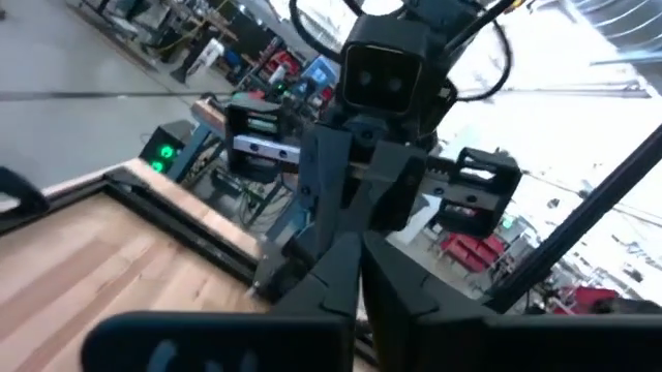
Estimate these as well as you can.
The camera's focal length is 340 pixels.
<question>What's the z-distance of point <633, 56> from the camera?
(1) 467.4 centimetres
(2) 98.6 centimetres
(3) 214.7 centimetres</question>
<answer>(3) 214.7 centimetres</answer>
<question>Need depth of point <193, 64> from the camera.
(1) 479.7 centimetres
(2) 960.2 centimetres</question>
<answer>(1) 479.7 centimetres</answer>
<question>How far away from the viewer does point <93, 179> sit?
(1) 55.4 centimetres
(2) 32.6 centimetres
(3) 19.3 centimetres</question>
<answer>(1) 55.4 centimetres</answer>
